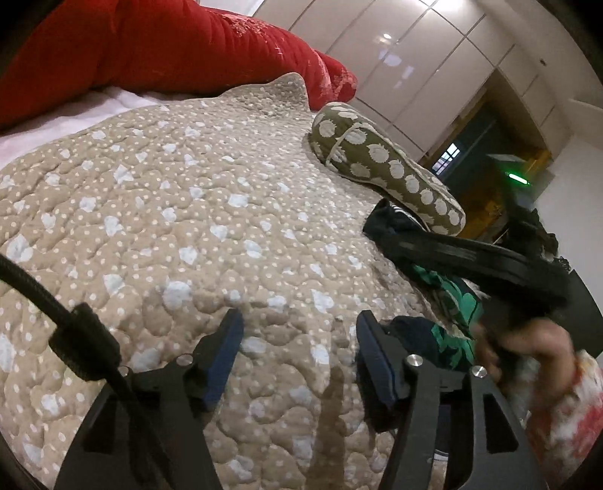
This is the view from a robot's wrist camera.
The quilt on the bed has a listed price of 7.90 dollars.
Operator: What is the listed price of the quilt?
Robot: The quilt's listed price is 7.90 dollars.
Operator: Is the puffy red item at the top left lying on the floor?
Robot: No, it is resting up on the bed.
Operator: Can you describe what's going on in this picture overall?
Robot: The view looks across a bed covered with a beige quilt patterned in white, with a bright red bundle and an olive patterned pillow toward the far side. Black gripper jaws stick up from the bottom edge, and on the right a hand holds another black device near some dark and green fabric. Glossy panelled cabinets and a doorway are in the background.
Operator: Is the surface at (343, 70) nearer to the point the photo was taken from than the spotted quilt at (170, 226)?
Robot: no
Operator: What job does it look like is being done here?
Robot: Handling clothes or fabric on a bed
